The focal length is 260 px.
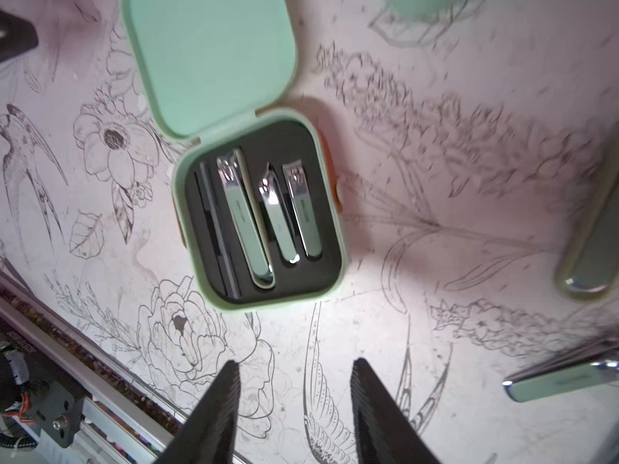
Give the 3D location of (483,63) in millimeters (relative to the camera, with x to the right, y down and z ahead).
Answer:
(87, -78, 133)

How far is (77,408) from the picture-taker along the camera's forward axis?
25.6 cm

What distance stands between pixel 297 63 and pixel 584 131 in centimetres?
14.3

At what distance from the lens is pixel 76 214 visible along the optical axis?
0.763ft

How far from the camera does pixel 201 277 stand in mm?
178

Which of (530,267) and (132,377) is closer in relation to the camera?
(530,267)

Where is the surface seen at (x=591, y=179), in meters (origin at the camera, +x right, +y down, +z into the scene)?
(0.130, -0.023, 0.127)

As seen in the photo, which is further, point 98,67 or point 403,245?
point 98,67

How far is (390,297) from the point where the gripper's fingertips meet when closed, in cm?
8.4

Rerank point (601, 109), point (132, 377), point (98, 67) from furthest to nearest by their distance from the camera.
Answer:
point (132, 377) → point (98, 67) → point (601, 109)

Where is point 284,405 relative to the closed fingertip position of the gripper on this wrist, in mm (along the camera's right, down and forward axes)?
(-14, 69, 95)

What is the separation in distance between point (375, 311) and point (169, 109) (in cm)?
18.5

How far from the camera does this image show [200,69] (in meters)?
0.163

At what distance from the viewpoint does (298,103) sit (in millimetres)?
160

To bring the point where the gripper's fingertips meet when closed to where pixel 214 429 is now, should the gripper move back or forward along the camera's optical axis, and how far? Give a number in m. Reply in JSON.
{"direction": "back", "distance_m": 0.029}

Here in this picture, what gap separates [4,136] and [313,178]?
338 mm

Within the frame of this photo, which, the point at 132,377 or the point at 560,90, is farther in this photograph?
the point at 132,377

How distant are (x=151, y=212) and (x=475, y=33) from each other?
238 mm

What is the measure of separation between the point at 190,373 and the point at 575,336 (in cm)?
25.1

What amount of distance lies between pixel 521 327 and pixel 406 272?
0.200 ft

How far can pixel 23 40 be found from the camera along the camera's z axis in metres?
0.154

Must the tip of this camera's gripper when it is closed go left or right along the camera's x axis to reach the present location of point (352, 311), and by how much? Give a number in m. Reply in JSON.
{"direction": "right", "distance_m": 0.031}

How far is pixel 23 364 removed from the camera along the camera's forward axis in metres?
0.263

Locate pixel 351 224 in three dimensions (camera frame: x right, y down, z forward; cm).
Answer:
(2.5, -0.4, 16.2)

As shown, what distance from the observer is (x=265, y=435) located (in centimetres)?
19.9

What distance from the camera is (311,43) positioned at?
0.154 meters

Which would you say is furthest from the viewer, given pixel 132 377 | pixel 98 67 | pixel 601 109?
pixel 132 377
